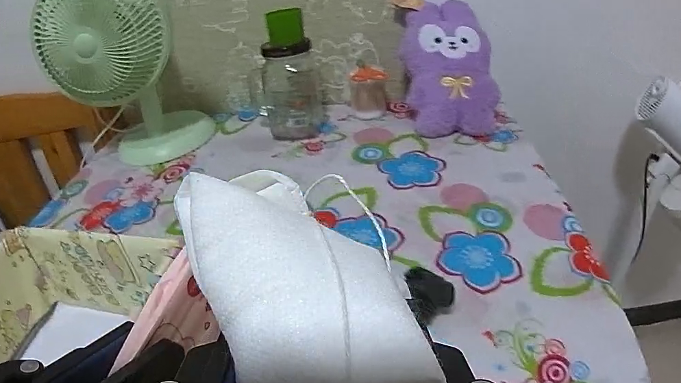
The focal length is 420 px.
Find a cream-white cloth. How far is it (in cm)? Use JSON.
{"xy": [320, 329], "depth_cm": 8.1}
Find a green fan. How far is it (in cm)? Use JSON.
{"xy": [100, 33], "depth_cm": 45.8}
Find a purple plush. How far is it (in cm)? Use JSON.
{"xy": [454, 92], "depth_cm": 55.5}
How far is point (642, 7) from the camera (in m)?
0.55
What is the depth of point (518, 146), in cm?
54.2
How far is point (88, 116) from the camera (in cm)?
74.3
